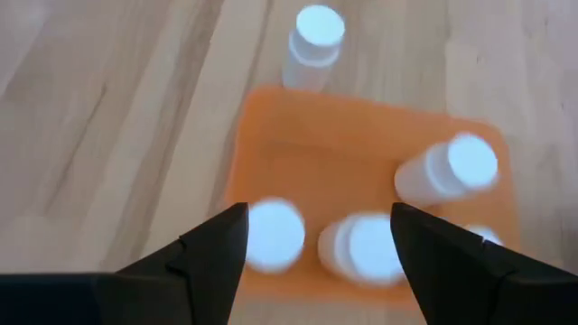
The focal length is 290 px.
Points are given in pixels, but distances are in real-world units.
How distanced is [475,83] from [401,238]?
27.8 cm

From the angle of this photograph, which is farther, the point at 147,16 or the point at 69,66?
the point at 147,16

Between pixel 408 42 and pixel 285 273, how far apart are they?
0.258 metres

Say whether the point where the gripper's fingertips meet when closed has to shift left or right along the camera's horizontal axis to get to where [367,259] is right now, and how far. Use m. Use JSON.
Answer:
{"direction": "right", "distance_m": 0.032}

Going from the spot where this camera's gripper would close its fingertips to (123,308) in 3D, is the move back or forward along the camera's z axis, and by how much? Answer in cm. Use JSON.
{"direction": "back", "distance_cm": 6.9}

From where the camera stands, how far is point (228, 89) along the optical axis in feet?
0.847

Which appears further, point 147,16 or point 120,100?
point 147,16

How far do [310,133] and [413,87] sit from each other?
119 millimetres

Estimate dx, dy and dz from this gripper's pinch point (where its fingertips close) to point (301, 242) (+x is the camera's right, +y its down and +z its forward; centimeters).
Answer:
(-0.4, 2.4, 4.9)

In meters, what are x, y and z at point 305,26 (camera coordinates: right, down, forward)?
(0.011, -0.096, 0.203)

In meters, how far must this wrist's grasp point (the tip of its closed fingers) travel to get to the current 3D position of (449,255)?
0.047

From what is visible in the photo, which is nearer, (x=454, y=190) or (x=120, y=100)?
(x=454, y=190)

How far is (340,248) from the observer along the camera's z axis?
0.569 feet

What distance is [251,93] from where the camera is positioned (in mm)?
260

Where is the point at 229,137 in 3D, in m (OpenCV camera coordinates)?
(-0.050, -0.022, 0.245)

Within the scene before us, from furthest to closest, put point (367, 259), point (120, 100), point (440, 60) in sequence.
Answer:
point (440, 60) → point (120, 100) → point (367, 259)

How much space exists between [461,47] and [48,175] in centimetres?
40.2

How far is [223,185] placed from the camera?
232 millimetres

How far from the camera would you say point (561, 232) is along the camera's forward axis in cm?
26.4

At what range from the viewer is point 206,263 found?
68 mm

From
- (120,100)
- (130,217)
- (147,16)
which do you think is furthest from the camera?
(147,16)

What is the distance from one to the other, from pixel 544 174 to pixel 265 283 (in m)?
0.283

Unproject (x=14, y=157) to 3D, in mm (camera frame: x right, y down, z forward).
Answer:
(-206, -5, 217)

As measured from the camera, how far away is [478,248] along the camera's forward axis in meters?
0.068

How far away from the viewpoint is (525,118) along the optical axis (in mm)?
296

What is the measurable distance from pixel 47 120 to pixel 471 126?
1.223ft

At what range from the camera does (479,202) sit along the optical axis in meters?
0.261
